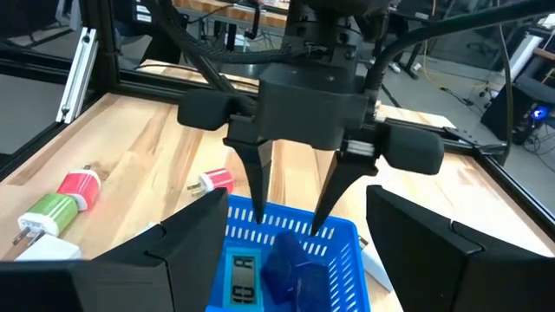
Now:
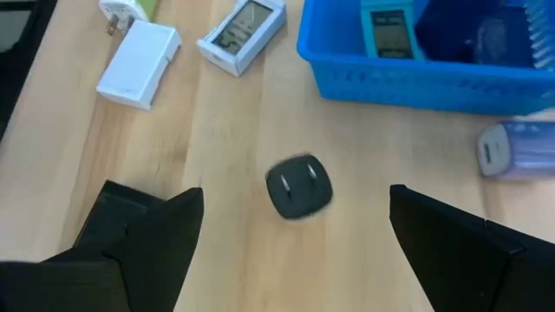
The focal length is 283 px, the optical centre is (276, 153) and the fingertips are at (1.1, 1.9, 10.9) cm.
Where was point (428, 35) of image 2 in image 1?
[268, 279]
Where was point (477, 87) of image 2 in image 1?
out of view
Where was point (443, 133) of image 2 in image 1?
out of view
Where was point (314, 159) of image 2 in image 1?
out of view
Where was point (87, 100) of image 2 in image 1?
out of view
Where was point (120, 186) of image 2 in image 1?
out of view
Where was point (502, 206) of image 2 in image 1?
out of view
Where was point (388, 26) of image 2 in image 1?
[243, 268]
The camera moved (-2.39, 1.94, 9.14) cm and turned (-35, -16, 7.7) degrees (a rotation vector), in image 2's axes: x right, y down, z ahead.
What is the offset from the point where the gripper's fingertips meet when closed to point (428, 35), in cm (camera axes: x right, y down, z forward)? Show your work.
Same point in image 1: (268, 279)
Lens distortion: small
With the camera's turn undone = (268, 279) rotated by (35, 16, -7.7) degrees = (353, 93)
Disparity in x = 353 - 428 = -75 px
Pixels from centre = 353 - 276 = 77 px
Depth = (focal length · move right - pixels from centre · move ahead) / disparity = (283 · (-2.39) - 77 · 9.14) / (-75) = (-676.37 - 703.78) / (-75) = -1380.15 / (-75) = 18.4 cm
Right of the camera ≈ 10.0 cm
Down from the camera ≈ -7.8 cm
From the fingertips = (right, down, depth) - fingertips = (10.0, -7.8, 18.4) - (1.1, 1.9, 10.9) = (8.9, -9.7, 7.5) cm
Between the fingers? no
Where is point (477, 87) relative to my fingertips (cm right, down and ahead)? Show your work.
Same point in image 1: out of view, so can't triangulate
Estimated depth ≈ 14.0 cm
Right of the camera ≈ 10.1 cm
Down from the camera ≈ -3.3 cm
From the fingertips = (right, down, depth) - fingertips = (10.1, -3.3, 14.0) - (1.1, 1.9, 10.9) = (9.0, -5.2, 3.1) cm
Between the fingers? no
